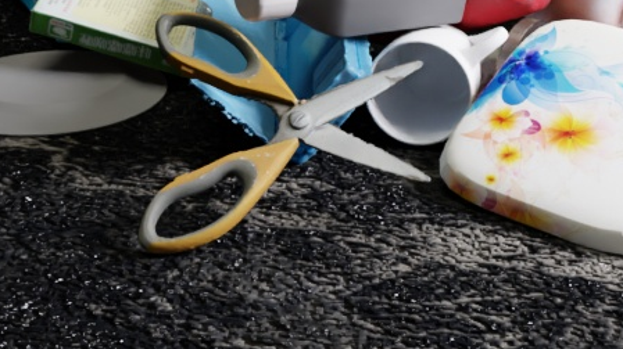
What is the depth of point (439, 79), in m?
0.93
